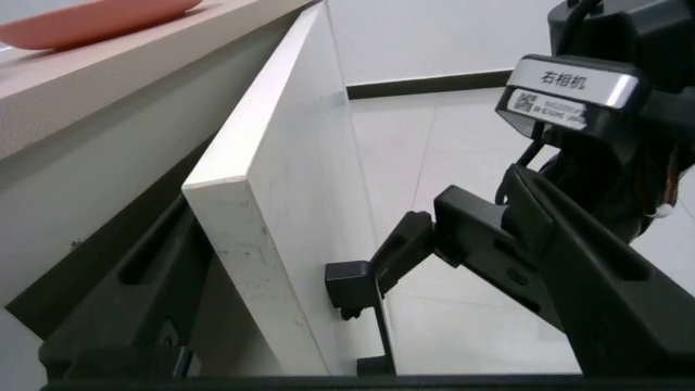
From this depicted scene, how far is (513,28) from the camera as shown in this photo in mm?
1349
